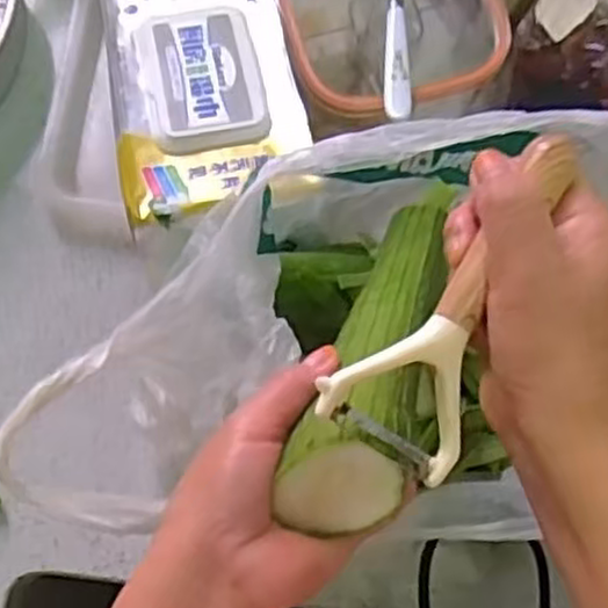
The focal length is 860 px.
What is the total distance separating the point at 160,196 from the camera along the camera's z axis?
1.617 feet

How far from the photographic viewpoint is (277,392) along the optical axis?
347 mm

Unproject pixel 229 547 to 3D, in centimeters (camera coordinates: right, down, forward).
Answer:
(-2.8, 9.0, 31.3)

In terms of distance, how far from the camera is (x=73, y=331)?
56.9 cm

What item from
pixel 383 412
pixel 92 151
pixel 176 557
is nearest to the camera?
pixel 176 557

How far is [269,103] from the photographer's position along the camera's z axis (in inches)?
20.90

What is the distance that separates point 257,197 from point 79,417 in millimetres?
209

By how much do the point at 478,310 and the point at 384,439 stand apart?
60mm

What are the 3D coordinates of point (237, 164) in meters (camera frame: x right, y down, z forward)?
(-0.039, -0.082, 0.507)

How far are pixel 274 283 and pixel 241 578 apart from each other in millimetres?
170

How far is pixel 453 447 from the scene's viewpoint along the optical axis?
33.6cm

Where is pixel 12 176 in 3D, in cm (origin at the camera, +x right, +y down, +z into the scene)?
(-21.3, -9.3, 61.8)

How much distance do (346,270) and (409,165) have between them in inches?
2.68

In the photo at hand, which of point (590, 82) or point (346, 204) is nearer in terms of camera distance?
point (346, 204)

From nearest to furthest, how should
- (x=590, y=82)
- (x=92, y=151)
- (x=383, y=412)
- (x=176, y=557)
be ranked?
(x=176, y=557) < (x=383, y=412) < (x=590, y=82) < (x=92, y=151)

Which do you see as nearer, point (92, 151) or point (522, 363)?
point (522, 363)

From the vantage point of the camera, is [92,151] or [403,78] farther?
[92,151]

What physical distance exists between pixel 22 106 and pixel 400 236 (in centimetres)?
35.3

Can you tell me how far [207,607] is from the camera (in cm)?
30.6

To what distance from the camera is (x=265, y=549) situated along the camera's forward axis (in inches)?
12.52

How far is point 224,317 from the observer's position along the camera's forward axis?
1.464 ft

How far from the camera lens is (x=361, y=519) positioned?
0.338m

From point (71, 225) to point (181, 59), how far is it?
0.135 m
